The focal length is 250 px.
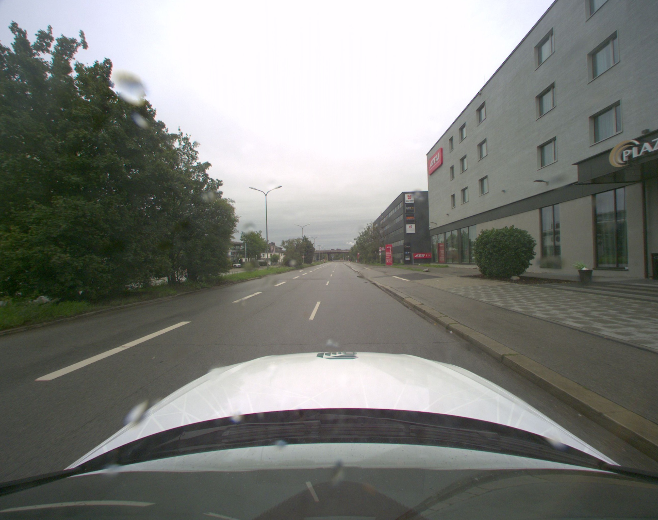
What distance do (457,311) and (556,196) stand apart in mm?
13716

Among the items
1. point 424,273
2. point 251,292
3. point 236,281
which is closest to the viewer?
point 251,292

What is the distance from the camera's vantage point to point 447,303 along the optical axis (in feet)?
24.5

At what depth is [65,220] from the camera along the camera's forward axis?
6.58 metres

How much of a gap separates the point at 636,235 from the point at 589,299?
782cm

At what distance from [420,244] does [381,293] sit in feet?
109

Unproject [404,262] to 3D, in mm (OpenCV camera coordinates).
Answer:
(12062, 642, 42186)

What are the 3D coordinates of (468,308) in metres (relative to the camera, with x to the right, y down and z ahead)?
(3.63, 1.32, 6.62)

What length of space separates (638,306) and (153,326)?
11.1 m

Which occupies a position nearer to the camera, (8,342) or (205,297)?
(8,342)

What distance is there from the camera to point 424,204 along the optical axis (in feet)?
137

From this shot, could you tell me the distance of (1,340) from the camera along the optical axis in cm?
495

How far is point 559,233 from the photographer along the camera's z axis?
14567 millimetres

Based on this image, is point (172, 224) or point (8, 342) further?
point (172, 224)

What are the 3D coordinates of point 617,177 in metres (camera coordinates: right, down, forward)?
(11.29, -3.20, 9.79)

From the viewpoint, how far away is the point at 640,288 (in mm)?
7700

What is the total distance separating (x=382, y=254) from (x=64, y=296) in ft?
134

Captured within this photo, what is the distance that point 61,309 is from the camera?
6.51 meters

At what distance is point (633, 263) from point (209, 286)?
20.2 metres

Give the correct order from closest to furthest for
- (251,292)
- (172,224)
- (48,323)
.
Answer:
(48,323)
(172,224)
(251,292)

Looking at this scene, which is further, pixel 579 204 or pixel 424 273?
pixel 424 273

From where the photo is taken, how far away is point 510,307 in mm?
6411

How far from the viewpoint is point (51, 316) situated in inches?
245
